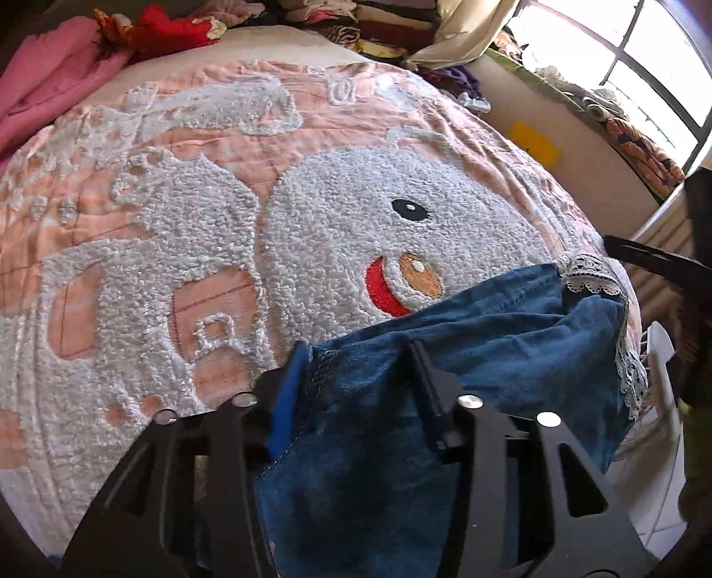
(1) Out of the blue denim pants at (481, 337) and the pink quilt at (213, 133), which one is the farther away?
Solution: The pink quilt.
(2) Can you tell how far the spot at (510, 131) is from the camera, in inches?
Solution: Approximately 48.5in.
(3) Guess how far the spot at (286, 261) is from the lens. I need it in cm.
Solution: Approximately 14.6cm.
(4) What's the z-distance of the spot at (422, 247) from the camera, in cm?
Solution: Approximately 18.3cm.
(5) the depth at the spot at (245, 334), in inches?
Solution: Approximately 4.7in.
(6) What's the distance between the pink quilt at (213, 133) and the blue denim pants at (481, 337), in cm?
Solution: Approximately 26.2cm.
